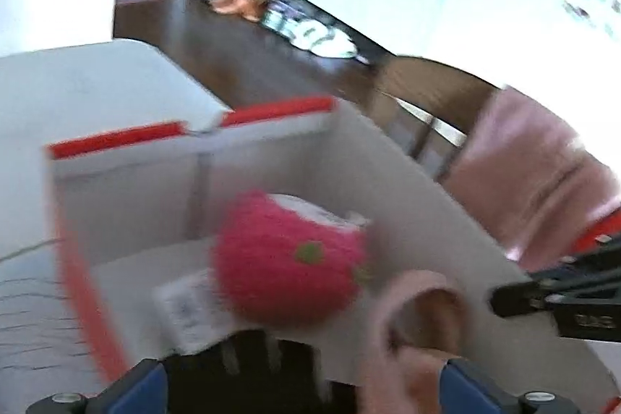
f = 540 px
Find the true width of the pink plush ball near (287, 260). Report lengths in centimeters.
9 cm

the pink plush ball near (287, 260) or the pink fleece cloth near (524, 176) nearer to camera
It's the pink plush ball.

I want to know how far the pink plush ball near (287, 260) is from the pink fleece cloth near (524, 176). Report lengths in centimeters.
About 44 cm, straight-line.

